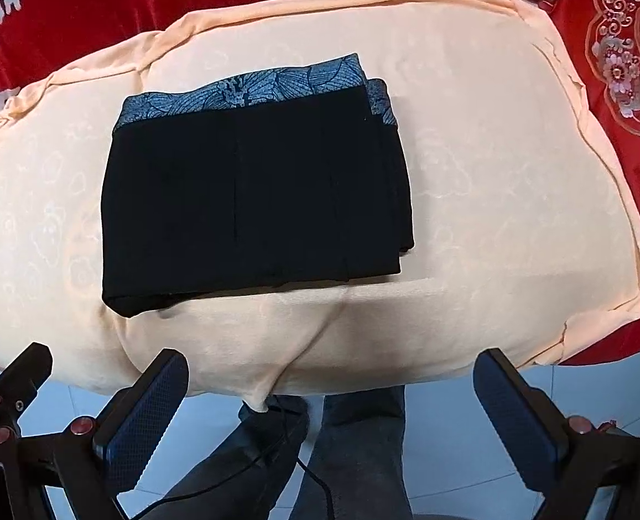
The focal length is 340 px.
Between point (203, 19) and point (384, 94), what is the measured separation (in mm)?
330

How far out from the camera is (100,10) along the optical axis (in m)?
0.360

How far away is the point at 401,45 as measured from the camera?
0.389m

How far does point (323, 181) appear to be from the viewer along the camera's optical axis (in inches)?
11.50

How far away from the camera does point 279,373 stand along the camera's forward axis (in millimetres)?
378

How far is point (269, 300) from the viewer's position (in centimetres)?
36.3

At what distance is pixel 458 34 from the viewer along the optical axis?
38.3 cm

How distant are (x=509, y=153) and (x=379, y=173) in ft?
0.632

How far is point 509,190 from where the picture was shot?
347mm

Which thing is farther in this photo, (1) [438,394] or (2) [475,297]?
(1) [438,394]

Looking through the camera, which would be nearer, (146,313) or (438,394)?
(146,313)

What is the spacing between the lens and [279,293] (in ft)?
1.184

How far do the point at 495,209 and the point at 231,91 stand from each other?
312 mm

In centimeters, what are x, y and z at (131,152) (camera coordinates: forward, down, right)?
(30.6, -11.0, -19.8)

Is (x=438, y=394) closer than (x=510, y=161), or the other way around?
(x=510, y=161)

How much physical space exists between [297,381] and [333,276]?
166 mm

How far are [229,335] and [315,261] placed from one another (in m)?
0.157

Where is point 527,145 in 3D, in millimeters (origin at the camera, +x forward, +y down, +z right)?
(349, -141, 256)

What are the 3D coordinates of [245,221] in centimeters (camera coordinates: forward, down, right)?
(30.0, -3.4, -6.6)

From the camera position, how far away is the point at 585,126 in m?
0.332

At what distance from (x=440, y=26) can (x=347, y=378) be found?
49.1 cm
